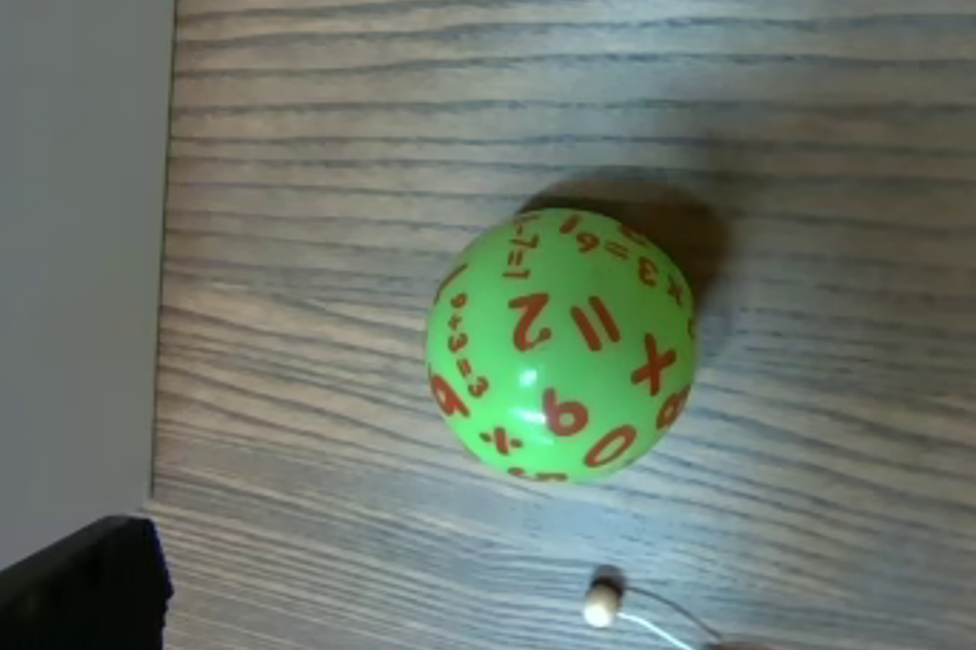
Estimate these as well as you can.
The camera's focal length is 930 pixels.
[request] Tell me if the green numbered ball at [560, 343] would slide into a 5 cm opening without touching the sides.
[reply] No.
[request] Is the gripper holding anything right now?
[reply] Nothing that can be seen
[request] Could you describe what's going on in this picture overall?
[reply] A bright green ball covered in red numbers and math symbols sits on a greyish wood-grain surface. A small bead-like piece on a thin cord lies near the bottom edge, while a plain grey area fills the left side and a dark shape pokes in at the lower left.
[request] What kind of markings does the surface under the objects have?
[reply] It has dark, wavy wood-grain lines running mostly across the picture.
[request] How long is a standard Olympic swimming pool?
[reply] An Olympic swimming pool is 50 metres long.
